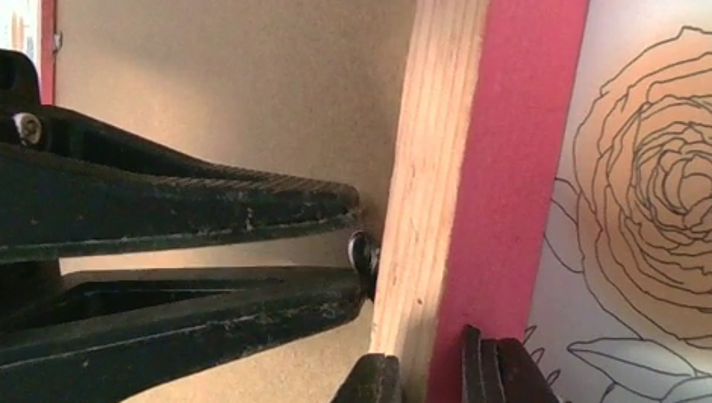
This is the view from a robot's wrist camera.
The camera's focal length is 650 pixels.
The distance between the camera and the point at (141, 344) comes out to 4 inches.
Looking through the camera, the point at (676, 38) is about 3 inches away.
Between the point at (55, 55) and the point at (299, 149), the one lying at greater depth is the point at (55, 55).
The point at (229, 396) appears at a camera distance of 7 inches.
